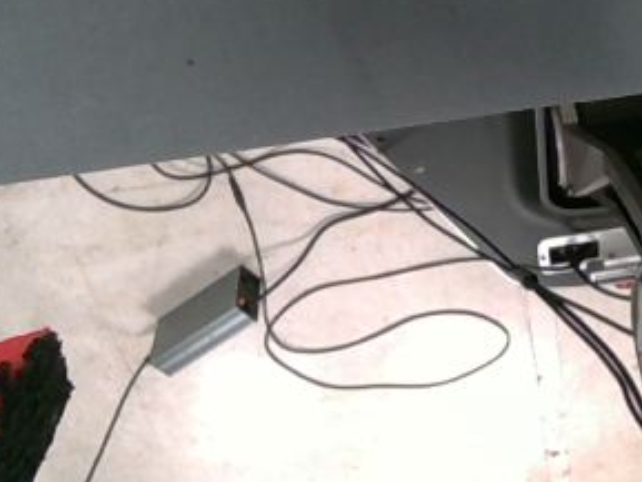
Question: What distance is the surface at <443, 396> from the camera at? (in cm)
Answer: roughly 164.1 centimetres

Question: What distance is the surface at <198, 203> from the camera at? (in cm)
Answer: roughly 133.8 centimetres

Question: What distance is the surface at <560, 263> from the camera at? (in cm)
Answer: roughly 98.4 centimetres

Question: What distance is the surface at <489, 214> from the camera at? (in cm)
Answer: roughly 94.2 centimetres

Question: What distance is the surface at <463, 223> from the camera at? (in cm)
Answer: roughly 95.1 centimetres

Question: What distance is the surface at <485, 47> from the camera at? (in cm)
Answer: roughly 21.9 centimetres

